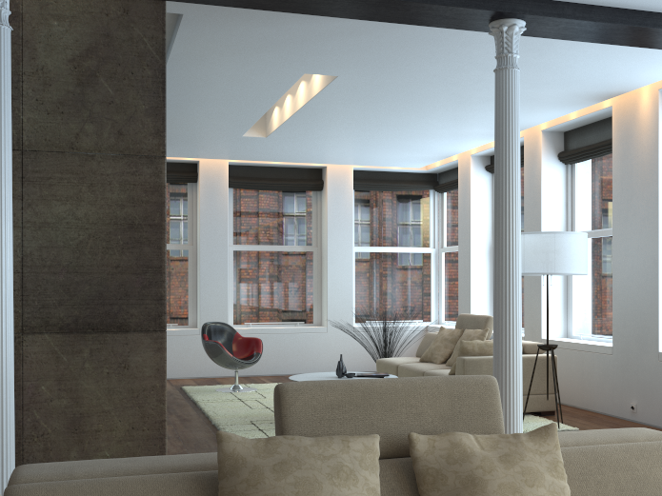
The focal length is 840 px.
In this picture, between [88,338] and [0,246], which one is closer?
[0,246]

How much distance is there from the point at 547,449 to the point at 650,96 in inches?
224

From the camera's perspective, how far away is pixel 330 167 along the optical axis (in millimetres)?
12273

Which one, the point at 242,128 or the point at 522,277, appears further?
the point at 522,277

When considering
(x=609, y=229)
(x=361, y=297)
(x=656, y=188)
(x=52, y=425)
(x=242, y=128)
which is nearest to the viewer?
(x=52, y=425)

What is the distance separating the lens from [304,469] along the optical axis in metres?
2.44

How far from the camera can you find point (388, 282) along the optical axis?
1278 cm

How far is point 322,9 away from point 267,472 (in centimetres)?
334

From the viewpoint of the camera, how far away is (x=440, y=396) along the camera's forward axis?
9.25 ft

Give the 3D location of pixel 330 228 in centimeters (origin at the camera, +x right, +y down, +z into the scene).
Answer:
(-1, -29, 1223)

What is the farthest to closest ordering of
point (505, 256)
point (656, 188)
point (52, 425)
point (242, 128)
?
point (242, 128) → point (656, 188) → point (505, 256) → point (52, 425)

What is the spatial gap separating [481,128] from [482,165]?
2.00 m

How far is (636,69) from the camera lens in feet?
22.2

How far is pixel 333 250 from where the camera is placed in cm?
1223

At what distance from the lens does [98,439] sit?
475 cm

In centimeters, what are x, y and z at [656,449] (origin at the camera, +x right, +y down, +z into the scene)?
(116, 72, 295)

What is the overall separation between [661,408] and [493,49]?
3504mm

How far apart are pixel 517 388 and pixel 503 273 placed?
0.71 meters

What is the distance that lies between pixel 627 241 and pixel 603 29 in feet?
9.77

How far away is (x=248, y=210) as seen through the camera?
1230 centimetres

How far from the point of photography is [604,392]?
8135 millimetres

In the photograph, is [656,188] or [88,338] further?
[656,188]

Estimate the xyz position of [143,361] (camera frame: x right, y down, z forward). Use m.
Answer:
(-1.07, 0.65, 4.84)
